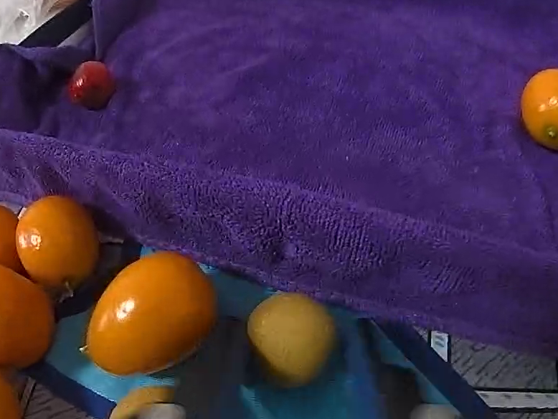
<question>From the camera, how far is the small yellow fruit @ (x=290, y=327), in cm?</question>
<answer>Approximately 10.9 centimetres</answer>
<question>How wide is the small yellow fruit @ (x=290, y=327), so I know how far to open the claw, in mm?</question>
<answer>Approximately 21 millimetres</answer>
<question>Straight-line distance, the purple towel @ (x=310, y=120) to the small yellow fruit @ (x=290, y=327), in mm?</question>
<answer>Approximately 98 millimetres</answer>
